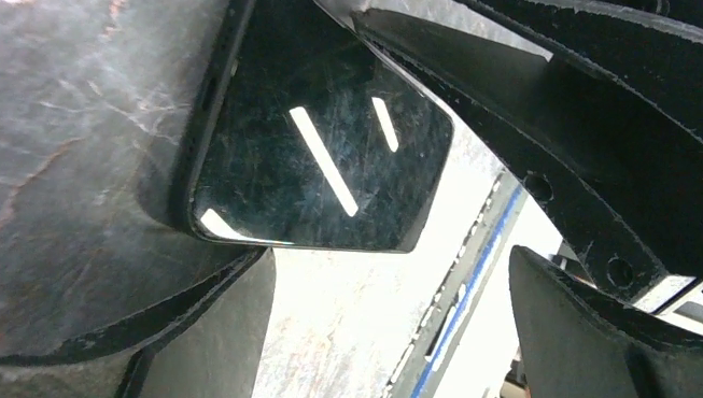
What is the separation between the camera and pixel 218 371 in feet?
0.34

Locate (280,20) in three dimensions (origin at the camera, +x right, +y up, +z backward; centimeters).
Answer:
(-1.8, 4.7, -12.4)

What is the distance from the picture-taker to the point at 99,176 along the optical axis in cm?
10.3

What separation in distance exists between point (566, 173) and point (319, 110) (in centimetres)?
7.7

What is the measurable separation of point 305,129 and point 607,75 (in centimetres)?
8.5

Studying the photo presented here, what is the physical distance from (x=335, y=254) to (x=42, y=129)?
12.0cm

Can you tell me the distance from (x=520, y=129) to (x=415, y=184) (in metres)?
0.09

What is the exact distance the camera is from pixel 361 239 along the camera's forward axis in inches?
7.50

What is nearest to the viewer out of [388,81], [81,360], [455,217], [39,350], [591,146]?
[81,360]

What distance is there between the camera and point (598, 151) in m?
0.13

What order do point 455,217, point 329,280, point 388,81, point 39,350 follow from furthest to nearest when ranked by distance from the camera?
point 455,217, point 329,280, point 388,81, point 39,350

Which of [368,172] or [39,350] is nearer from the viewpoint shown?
[39,350]

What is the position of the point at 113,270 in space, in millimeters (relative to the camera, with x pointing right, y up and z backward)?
(-54, -17, -113)

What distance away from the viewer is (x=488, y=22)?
9.74 inches

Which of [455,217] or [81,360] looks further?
[455,217]

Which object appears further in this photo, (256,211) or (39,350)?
(256,211)

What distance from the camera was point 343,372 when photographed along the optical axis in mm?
238

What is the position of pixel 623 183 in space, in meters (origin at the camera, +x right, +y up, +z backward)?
(0.078, 0.004, -0.126)

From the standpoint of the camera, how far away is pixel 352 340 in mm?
234

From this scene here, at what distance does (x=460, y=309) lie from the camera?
1.269ft

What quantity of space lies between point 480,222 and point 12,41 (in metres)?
0.33

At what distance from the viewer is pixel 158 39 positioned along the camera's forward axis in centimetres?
10.4

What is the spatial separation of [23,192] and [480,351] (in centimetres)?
51.5
